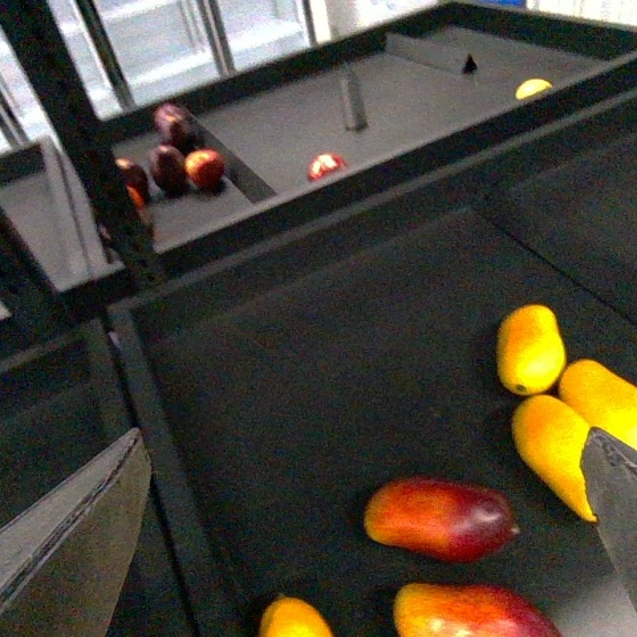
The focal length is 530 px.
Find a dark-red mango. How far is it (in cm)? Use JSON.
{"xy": [439, 519], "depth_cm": 41.9}
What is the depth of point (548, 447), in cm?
45.6
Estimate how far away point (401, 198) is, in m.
0.81
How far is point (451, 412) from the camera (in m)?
0.57
